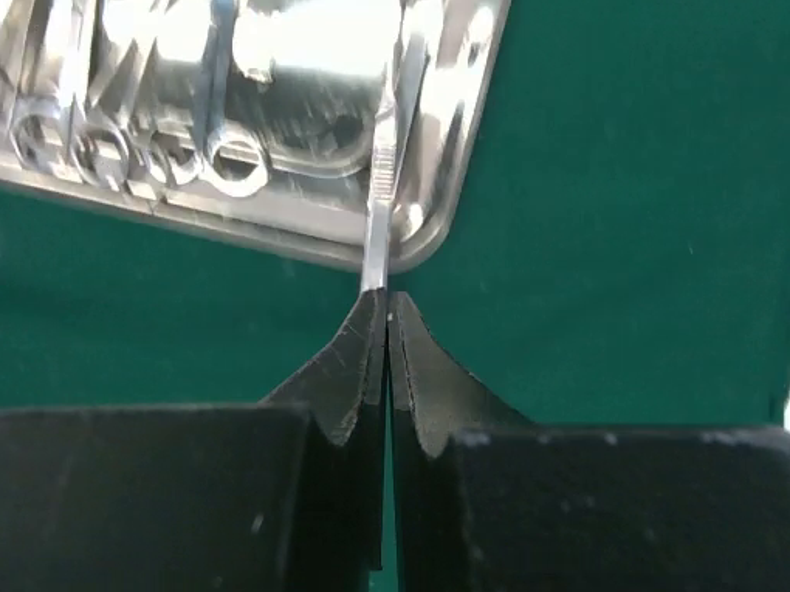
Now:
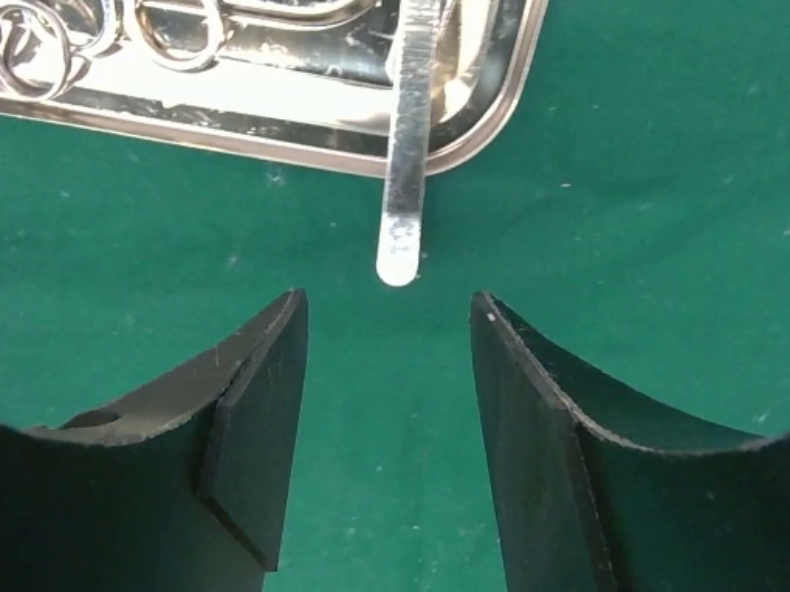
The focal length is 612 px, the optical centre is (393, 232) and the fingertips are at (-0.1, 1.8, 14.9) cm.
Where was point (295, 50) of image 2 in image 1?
[311, 190]
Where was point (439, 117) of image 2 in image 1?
[401, 235]
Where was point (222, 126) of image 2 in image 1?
[258, 234]
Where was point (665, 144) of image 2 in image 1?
[546, 261]
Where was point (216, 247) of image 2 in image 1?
[241, 316]
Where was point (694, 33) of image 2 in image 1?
[558, 193]
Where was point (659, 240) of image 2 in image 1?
[547, 324]
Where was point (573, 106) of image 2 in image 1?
[485, 236]
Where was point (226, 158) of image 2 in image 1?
[258, 256]
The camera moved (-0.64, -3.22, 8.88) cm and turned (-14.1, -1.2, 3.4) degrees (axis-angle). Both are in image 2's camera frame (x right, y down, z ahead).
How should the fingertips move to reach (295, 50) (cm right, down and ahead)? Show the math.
Match in image 1: (311, 190)
Lens distortion: small
With the camera's turn undone = (311, 190) rotated by (14.1, 1.2, -3.4) degrees = (313, 38)
Parallax in x = 313 - 295 = 18 px
Pixels from centre = 313 - 393 = -80 px
Depth = (focal length * move right - pixels from centre * move ahead) / parallax = (612 * (-0.64) - (-80) * 8.88) / 18 = (-391.68 - (-710.4)) / 18 = 318.72 / 18 = 17.7 cm
Right of the camera = (x - centre x) * depth / focal length = (295 - 393) * 17.7 / 612 = -2.8 cm
Down from the camera = (y - centre y) * depth / focal length = (50 - 232) * 17.7 / 612 = -5.3 cm
Offset = (right, down, depth) - fingertips = (-2.8, -5.3, 17.7) - (-0.1, 1.8, 14.9) = (-2.7, -7.1, 2.8) cm
Between the fingers? no
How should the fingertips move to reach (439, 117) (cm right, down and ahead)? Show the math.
Match in image 1: (401, 235)
Lens distortion: small
With the camera's turn undone = (401, 235) rotated by (14.1, 1.2, -3.4) degrees = (410, 81)
Parallax in y = 81 - 117 = -36 px
Pixels from centre = 81 - 232 = -151 px
Depth = (focal length * move down - pixels from centre * move ahead) / parallax = (612 * (-3.22) - (-151) * 8.88) / (-36) = (-1970.64 - (-1340.88)) / (-36) = -629.76 / (-36) = 17.5 cm
Right of the camera = (x - centre x) * depth / focal length = (439 - 393) * 17.5 / 612 = 1.3 cm
Down from the camera = (y - centre y) * depth / focal length = (117 - 232) * 17.5 / 612 = -3.3 cm
Offset = (right, down, depth) - fingertips = (1.3, -3.3, 17.5) - (-0.1, 1.8, 14.9) = (1.4, -5.1, 2.6) cm
Between the fingers? no
